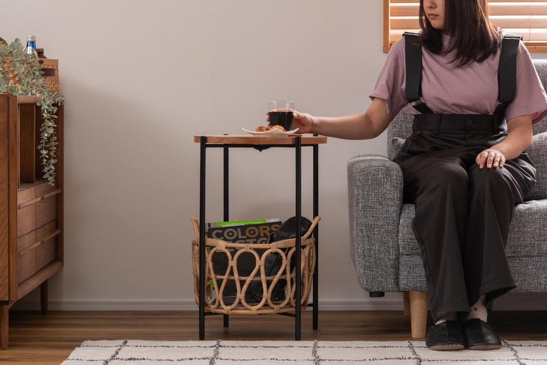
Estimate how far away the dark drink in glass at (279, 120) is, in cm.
388.0
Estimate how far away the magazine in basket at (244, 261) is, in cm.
389.9
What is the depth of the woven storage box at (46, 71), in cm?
413.0
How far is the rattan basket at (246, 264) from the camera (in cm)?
384.2
